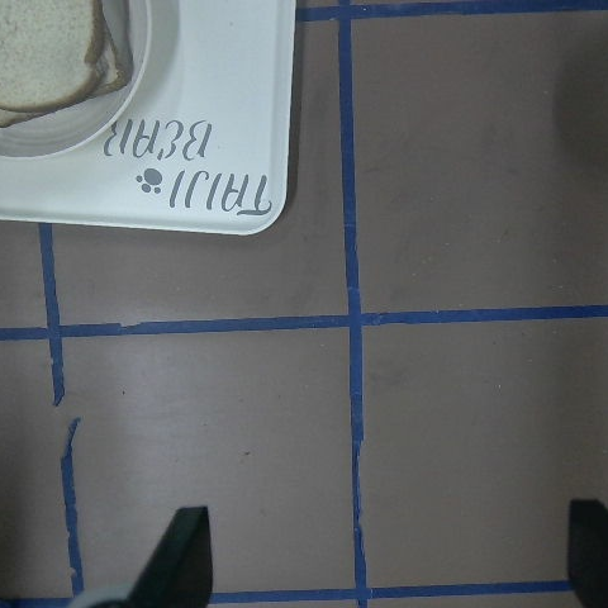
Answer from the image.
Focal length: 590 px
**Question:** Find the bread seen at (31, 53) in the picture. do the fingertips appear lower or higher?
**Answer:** The fingertips are lower in the picture.

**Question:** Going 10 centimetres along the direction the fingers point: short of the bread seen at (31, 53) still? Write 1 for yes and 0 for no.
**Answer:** 1

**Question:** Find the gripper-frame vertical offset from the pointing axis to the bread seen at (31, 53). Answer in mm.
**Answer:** The TCP, moving up or down in the gripper's own frame to center on the bread seen at (31, 53), needs to go 205 millimetres up.

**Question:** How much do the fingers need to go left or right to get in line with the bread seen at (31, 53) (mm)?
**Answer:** Compared with the fingertips, the bread seen at (31, 53) sits off to the side by 233 millimetres to the left.

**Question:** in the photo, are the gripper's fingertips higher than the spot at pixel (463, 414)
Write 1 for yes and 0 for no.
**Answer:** 0.

